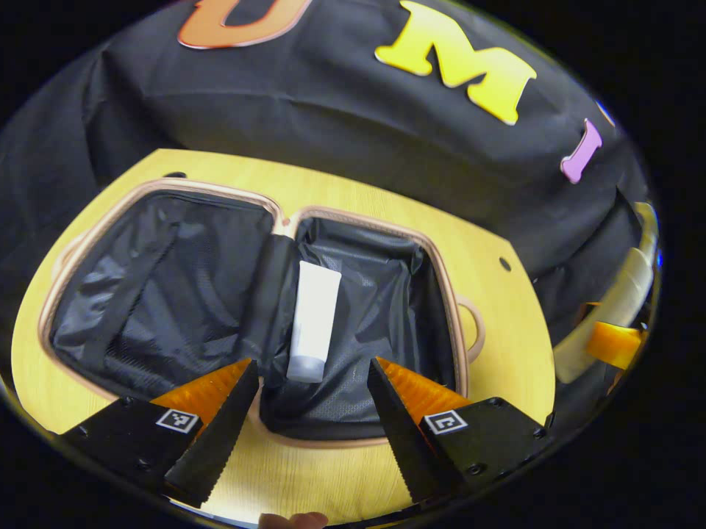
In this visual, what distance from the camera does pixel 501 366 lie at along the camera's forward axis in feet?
1.088

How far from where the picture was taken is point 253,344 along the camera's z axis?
16.2 cm

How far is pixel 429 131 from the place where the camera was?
38.7 cm

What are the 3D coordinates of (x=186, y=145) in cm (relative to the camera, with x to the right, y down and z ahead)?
(-36.9, -31.9, 36.6)

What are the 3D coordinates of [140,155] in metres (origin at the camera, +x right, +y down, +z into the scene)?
(-0.512, -0.322, 0.331)

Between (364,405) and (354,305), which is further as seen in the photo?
(354,305)

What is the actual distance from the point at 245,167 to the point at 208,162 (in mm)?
87

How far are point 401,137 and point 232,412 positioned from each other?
521 mm

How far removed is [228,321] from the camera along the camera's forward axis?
0.183m

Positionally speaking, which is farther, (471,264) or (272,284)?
(471,264)

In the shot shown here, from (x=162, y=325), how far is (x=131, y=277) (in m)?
0.074

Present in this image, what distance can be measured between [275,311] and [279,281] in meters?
0.032

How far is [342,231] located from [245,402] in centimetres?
26.4

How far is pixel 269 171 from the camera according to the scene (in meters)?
0.427

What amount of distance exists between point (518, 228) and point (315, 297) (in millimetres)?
705

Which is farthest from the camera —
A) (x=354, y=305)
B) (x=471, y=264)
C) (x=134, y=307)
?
(x=471, y=264)

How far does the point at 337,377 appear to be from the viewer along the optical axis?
0.711ft

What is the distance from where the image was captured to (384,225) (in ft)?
1.094

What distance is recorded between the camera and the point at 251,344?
161 mm

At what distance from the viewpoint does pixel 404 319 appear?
0.292 meters

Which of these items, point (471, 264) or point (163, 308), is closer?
point (163, 308)

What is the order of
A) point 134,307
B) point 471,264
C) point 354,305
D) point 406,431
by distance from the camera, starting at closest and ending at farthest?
point 406,431 < point 134,307 < point 354,305 < point 471,264

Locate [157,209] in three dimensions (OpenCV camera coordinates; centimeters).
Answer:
(-24.9, -8.5, 21.5)
